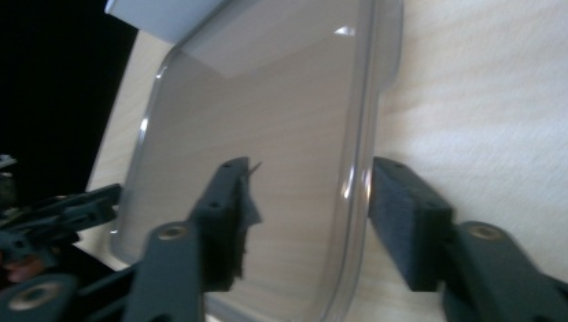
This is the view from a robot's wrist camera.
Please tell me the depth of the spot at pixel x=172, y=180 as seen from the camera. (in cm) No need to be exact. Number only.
28
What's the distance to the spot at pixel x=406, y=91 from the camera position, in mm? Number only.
111
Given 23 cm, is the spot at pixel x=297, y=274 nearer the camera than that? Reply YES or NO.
YES
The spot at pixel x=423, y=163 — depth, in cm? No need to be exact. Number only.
9
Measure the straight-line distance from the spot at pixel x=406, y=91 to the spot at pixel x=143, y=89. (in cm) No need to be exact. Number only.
43
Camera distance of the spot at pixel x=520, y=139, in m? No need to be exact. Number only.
0.09
